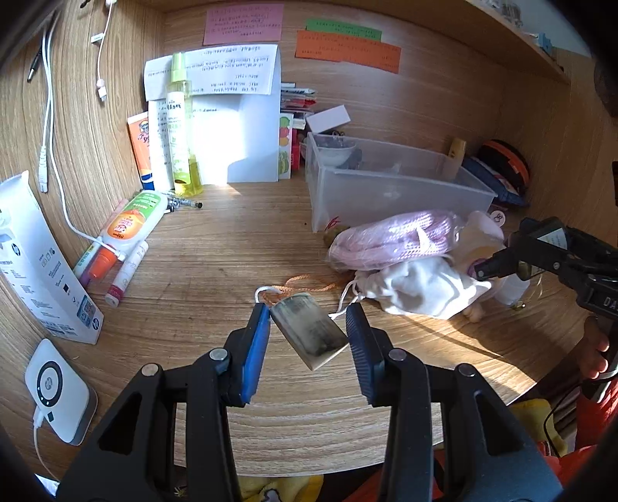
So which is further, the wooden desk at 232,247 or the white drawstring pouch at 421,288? The wooden desk
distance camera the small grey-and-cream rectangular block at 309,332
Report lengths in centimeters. About 11.3 cm
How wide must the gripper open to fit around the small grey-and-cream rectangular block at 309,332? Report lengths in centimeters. About 2.4 cm
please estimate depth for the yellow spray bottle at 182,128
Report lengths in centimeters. About 25.5 cm
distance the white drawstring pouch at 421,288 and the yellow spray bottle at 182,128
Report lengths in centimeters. About 32.9 cm
